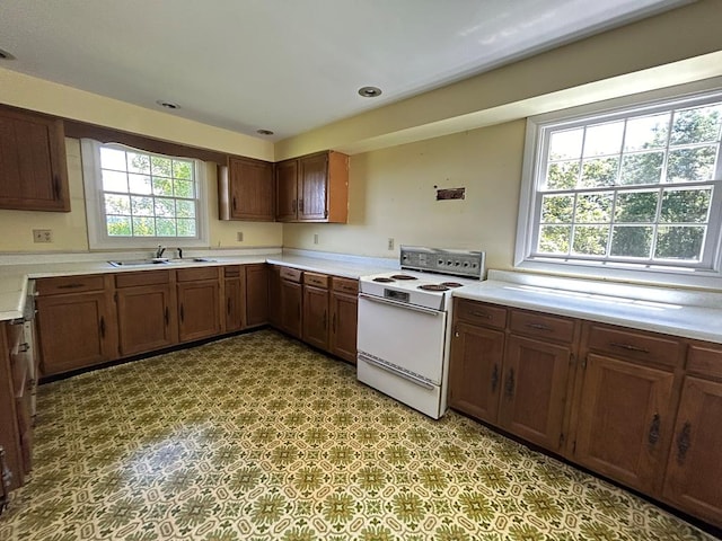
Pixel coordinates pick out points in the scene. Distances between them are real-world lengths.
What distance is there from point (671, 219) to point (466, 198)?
1290 millimetres

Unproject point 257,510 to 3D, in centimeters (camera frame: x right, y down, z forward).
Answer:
(-48, 112, 145)

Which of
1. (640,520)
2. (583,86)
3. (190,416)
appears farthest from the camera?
(190,416)

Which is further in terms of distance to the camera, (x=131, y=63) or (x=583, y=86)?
(x=131, y=63)

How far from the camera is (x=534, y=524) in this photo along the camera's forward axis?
4.63 ft

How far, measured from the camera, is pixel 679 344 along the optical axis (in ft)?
4.54

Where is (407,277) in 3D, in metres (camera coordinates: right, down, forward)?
(0.40, 0.06, 2.67)

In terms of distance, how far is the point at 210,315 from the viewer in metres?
3.39

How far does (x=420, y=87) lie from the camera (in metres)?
2.39

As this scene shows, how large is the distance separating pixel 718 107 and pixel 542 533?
7.88 feet

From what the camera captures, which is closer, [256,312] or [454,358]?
[454,358]

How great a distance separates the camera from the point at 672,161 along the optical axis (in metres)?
1.85

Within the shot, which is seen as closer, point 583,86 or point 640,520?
point 640,520

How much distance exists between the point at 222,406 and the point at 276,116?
2707 mm

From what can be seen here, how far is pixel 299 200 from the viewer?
3797 mm

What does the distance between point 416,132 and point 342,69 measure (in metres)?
0.83

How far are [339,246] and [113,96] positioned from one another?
2.53 metres

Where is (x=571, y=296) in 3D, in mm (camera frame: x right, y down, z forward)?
(1327, 167, 1960)

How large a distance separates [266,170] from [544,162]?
10.5ft

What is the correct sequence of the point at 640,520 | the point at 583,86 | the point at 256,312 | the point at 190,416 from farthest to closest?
1. the point at 256,312
2. the point at 190,416
3. the point at 583,86
4. the point at 640,520

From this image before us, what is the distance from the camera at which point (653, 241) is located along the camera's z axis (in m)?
1.94

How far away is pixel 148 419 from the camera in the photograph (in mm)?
2086

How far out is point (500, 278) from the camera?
8.15ft
